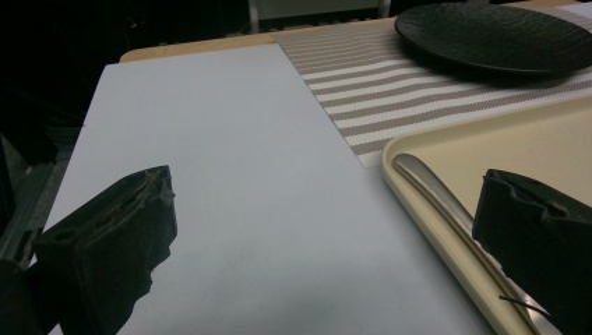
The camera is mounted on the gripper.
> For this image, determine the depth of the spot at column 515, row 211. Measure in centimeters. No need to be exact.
7cm
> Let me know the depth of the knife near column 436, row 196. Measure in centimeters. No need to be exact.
19cm
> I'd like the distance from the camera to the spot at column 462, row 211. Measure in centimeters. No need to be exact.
18cm
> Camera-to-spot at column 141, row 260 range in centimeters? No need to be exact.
7cm
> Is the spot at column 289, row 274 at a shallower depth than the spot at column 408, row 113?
yes
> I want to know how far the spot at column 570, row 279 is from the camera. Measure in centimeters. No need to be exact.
6cm
